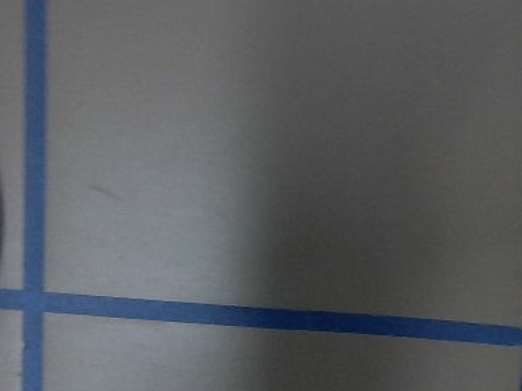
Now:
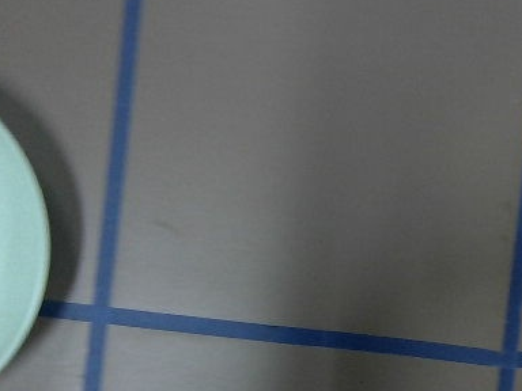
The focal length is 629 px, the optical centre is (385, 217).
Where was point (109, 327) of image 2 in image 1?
[46, 316]
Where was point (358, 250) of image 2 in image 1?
[344, 211]
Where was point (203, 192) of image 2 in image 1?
[145, 145]
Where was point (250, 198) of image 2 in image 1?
[206, 151]
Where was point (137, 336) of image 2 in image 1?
[80, 324]
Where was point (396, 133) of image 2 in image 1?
[386, 60]
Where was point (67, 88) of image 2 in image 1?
out of view
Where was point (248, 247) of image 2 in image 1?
[207, 213]
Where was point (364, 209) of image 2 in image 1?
[350, 160]
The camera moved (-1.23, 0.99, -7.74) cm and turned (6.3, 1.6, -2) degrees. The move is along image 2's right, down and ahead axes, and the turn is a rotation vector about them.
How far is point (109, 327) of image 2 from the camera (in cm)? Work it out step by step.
In image 1: (46, 316)
Lens distortion: small
With the camera's turn undone = (46, 316) rotated by (-6.3, -1.6, 2) degrees = (10, 378)
Disparity in x = 10 - 109 = -99 px
Pixels from centre = 10 - 385 = -375 px
Depth = (focal length * move right - pixels from centre * move ahead) / disparity = (629 * (-1.23) - (-375) * (-7.74)) / (-99) = (-773.67 - 2902.5) / (-99) = -3676.17 / (-99) = 37.1 cm
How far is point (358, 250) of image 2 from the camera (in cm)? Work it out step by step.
In image 1: (344, 211)
Lens distortion: small
With the camera's turn undone = (344, 211) rotated by (-6.3, -1.6, 2) degrees = (325, 279)
Disparity in x = 325 - 358 = -33 px
Pixels from centre = 325 - 385 = -60 px
Depth = (focal length * move right - pixels from centre * move ahead) / disparity = (629 * (-1.23) - (-60) * (-7.74)) / (-33) = (-773.67 - 464.4) / (-33) = -1238.07 / (-33) = 37.5 cm
